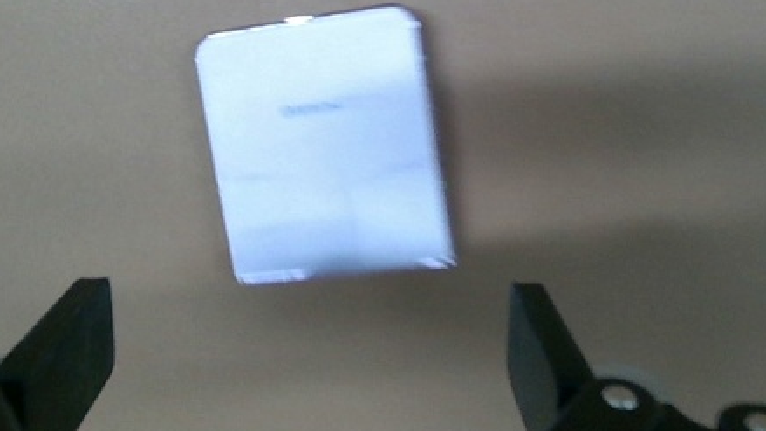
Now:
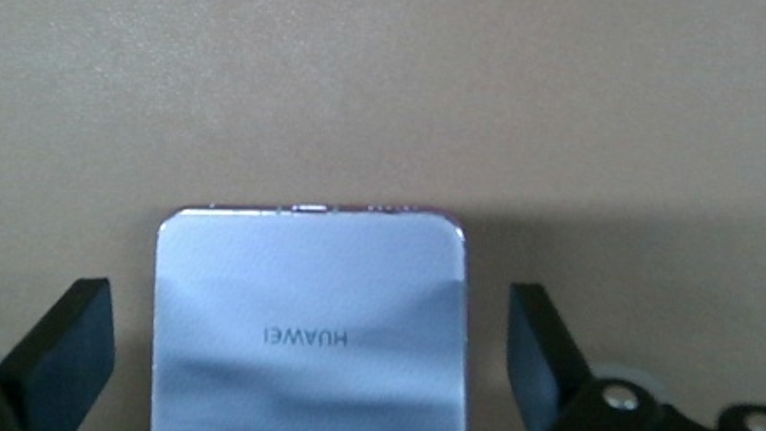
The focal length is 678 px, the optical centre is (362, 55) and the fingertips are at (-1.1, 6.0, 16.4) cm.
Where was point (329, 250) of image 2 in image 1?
[316, 46]
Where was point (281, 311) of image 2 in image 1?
[289, 94]
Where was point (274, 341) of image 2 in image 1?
[289, 115]
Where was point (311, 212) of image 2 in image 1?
[300, 21]
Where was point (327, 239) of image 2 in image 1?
[314, 38]
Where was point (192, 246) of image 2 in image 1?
[221, 60]
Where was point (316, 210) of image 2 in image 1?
[304, 19]
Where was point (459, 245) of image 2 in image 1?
[412, 27]
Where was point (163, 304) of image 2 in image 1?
[209, 104]
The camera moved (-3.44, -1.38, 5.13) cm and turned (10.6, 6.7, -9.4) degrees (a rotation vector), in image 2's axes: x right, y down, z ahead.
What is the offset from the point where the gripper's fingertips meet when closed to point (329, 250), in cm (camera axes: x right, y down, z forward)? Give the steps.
Same point in image 1: (316, 46)
Lens distortion: small
With the camera's turn undone = (316, 46) rotated by (-10.6, -6.7, 9.4) degrees = (226, 159)
Parallax in x = 226 - 329 = -103 px
Pixels from centre = 226 - 362 = -136 px
Depth = (focal length * move right - pixels from centre * move ahead) / parallax = (678 * (-3.44) - (-136) * 5.13) / (-103) = (-2332.32 - (-697.68)) / (-103) = -1634.64 / (-103) = 15.9 cm
Right of the camera = (x - centre x) * depth / focal length = (329 - 362) * 15.9 / 678 = -0.8 cm
Down from the camera = (y - centre y) * depth / focal length = (250 - 55) * 15.9 / 678 = 4.6 cm
From the fingertips = (right, down, depth) - fingertips = (-0.8, 4.6, 15.9) - (-1.1, 6.0, 16.4) = (0.3, -1.4, -0.5) cm
Between the fingers? maybe
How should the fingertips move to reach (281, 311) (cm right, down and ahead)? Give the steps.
Same point in image 1: (289, 94)
Lens distortion: small
With the camera's turn undone = (289, 94) rotated by (-10.6, -6.7, 9.4) degrees = (188, 204)
Parallax in y = 204 - 311 = -107 px
Pixels from centre = 204 - 55 = 149 px
Depth = (focal length * move down - pixels from centre * move ahead) / parallax = (678 * (-1.38) - 149 * 5.13) / (-107) = (-935.64 - 764.37) / (-107) = -1700.01 / (-107) = 15.9 cm
Right of the camera = (x - centre x) * depth / focal length = (281 - 362) * 15.9 / 678 = -1.9 cm
Down from the camera = (y - centre y) * depth / focal length = (311 - 55) * 15.9 / 678 = 6.0 cm
From the fingertips = (right, down, depth) - fingertips = (-1.9, 6.0, 15.9) - (-1.1, 6.0, 16.4) = (-0.8, 0.0, -0.5) cm
Between the fingers? yes
